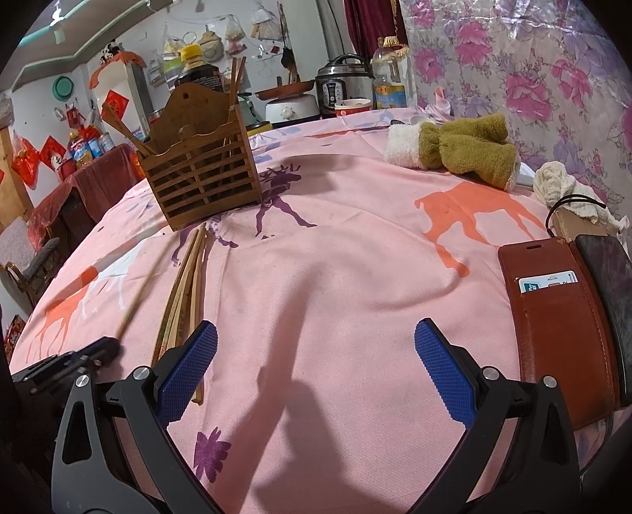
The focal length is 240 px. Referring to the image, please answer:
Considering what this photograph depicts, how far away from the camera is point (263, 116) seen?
2.932ft

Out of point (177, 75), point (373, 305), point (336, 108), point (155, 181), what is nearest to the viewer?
point (373, 305)

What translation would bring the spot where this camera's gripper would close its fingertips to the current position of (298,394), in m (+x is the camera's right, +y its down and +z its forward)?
(-0.011, 0.042, -0.011)

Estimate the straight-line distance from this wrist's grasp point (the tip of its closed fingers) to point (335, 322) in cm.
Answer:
2.6

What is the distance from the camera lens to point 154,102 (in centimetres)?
181.3

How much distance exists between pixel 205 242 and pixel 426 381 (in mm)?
257

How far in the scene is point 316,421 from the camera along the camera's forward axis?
0.104 m

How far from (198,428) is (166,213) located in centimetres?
28.3

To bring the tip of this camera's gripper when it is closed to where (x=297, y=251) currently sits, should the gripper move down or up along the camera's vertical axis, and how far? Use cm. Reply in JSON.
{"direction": "up", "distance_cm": 3.8}

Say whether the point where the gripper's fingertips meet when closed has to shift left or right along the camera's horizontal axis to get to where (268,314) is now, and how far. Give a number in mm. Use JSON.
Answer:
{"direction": "left", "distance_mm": 35}

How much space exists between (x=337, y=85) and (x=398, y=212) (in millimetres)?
801

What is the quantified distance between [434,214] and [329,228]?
0.347ft

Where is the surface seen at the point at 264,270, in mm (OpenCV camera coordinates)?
(-44, 15, 203)

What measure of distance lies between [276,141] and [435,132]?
15.61 inches

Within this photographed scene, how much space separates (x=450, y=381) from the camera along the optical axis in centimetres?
7.0

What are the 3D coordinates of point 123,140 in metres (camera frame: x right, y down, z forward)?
(-1.984, -1.158, 1.711)

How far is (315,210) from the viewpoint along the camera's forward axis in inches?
10.28

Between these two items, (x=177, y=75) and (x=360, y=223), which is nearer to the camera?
(x=360, y=223)

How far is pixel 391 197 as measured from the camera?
25.3cm

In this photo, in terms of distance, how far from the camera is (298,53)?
1.676 m

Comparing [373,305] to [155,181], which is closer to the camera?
[373,305]

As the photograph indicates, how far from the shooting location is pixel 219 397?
0.392 feet

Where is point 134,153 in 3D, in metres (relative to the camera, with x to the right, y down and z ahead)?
(-1.694, -0.924, 1.648)

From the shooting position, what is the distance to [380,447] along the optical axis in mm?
87

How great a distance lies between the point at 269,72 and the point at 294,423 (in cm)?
262.7

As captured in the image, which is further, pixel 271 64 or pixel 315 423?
pixel 271 64

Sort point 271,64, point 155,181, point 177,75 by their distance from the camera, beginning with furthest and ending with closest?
1. point 271,64
2. point 177,75
3. point 155,181
